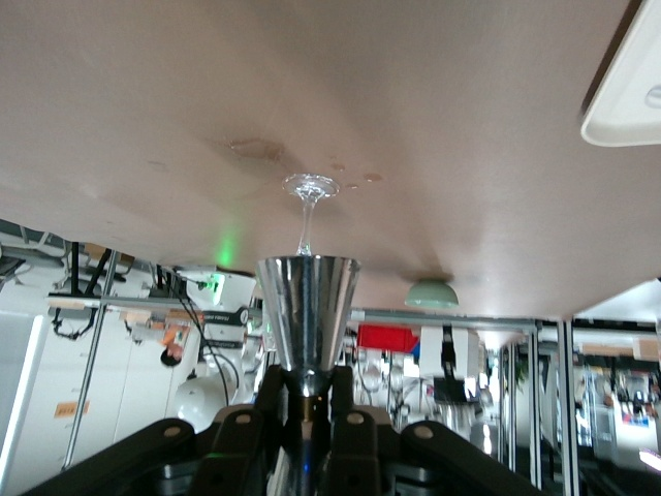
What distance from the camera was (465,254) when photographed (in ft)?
2.375

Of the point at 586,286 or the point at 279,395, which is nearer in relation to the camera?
the point at 279,395

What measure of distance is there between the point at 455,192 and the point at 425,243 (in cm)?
22.0

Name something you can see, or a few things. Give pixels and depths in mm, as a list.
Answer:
- cup (308, 306): 137 mm

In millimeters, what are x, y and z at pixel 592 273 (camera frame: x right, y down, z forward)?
(507, 41, 779)

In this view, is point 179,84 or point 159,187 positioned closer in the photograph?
point 179,84

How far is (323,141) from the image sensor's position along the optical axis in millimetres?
379

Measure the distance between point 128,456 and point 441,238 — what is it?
23.41 inches

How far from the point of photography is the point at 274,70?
288mm

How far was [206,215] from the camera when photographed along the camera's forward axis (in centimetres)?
63.6

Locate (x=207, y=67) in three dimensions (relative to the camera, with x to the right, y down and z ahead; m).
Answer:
(-0.093, -0.135, 0.290)

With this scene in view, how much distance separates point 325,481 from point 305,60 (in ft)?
0.861

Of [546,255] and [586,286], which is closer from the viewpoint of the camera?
[546,255]

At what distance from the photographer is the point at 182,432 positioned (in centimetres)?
10.9

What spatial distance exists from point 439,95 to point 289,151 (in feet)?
0.535

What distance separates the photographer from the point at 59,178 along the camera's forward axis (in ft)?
1.730

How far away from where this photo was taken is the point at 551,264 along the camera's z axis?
737 mm

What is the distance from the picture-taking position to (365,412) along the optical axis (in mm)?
123
